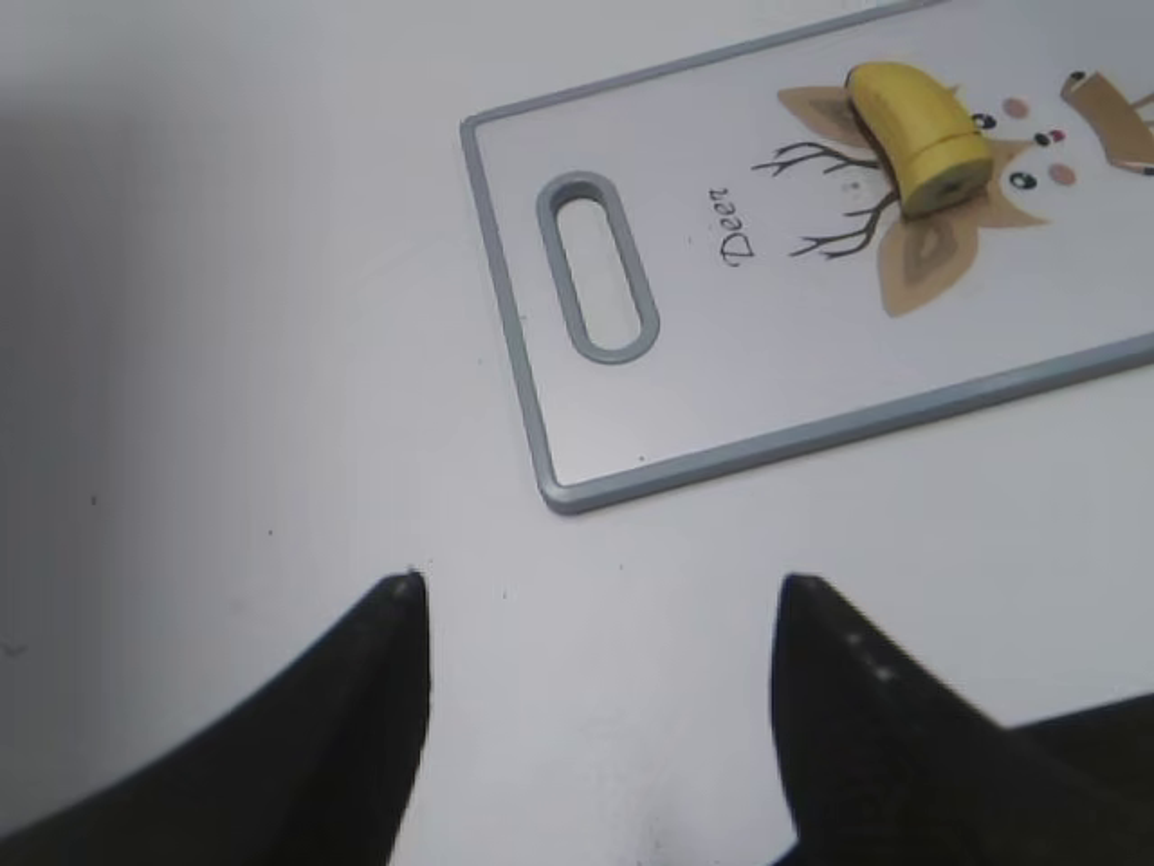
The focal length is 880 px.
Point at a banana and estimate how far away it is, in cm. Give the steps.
Pixel: (934, 148)
Opposite edges: (892, 64), (957, 203)
Size in the image = √((957 − 892)² + (203 − 64)²) = 153 px
Actual size ≈ 6.9 cm
Distance from the camera = focal length × actual size / size in the image = 880 × 6.9 / 153 = 39.7 cm
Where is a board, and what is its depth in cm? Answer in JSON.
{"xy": [812, 320], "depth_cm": 36.6}
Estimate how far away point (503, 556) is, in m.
0.34
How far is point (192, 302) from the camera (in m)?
0.41
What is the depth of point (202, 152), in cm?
46.4
